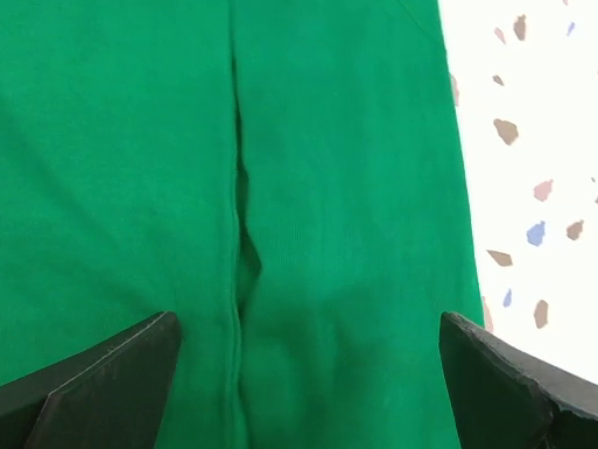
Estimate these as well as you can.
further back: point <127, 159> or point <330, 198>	point <330, 198>
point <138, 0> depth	6.6 in
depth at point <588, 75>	10.7 in
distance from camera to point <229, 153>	6.8 in
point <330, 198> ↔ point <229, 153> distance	1.7 in
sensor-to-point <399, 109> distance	7.6 in
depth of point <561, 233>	9.3 in
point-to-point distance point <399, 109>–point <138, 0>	4.2 in
